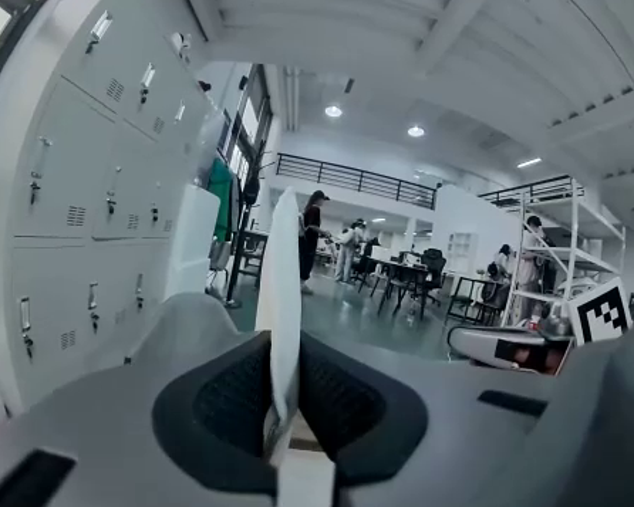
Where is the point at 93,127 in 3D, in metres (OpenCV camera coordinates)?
(-0.683, -0.382, 0.377)

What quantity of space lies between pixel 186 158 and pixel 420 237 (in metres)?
7.052

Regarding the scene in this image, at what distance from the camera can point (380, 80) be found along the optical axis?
1.565 metres

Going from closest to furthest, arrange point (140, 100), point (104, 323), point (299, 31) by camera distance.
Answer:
point (140, 100) < point (104, 323) < point (299, 31)

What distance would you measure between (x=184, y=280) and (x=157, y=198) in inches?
23.20

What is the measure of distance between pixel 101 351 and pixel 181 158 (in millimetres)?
1045

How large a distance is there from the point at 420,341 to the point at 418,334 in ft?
0.830

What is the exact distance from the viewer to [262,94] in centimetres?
432.4

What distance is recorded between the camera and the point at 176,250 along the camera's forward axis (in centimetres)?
112.2

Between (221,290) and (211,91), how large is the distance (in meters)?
2.268

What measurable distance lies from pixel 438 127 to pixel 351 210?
11.932 feet

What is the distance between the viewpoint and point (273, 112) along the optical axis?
17.557ft

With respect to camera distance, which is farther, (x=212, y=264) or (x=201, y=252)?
(x=212, y=264)

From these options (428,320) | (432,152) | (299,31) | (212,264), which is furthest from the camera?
(432,152)

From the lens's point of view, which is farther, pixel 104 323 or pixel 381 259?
pixel 381 259

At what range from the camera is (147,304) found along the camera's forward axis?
94.3 cm

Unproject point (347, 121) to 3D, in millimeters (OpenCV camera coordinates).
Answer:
(989, -3772, 5567)

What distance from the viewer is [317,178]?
612.6 centimetres

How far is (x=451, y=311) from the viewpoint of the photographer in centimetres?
395.5

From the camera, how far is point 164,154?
31.13 inches

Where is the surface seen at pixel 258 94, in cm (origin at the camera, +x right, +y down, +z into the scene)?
(-125.5, -366.6, 402.6)

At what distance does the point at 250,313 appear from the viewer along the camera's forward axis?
2055 millimetres

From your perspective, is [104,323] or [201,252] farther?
[201,252]
